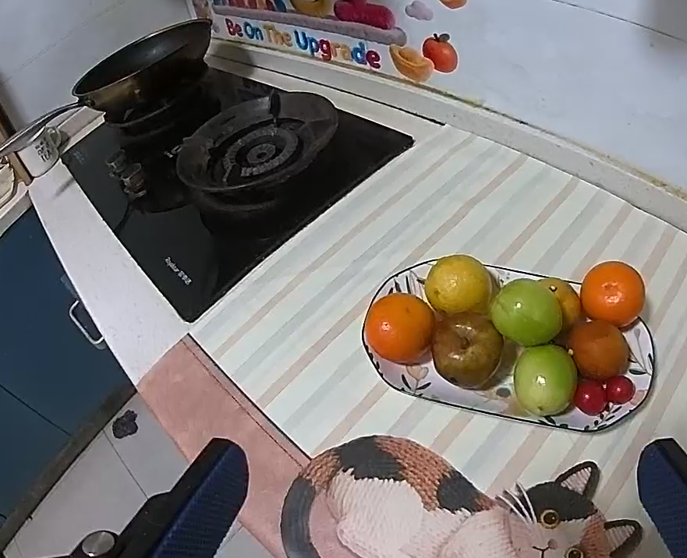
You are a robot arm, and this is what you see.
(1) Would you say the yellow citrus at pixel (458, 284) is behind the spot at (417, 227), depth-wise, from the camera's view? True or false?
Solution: False.
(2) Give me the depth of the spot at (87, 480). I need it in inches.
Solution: ~51.1in.
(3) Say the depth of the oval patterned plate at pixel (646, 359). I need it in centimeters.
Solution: ~36.9cm.
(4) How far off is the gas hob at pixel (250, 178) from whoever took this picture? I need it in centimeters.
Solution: ~65.8cm.
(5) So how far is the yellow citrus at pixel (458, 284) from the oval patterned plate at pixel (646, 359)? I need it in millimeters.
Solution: ~191mm.
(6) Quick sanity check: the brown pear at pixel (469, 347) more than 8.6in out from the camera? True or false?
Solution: True.
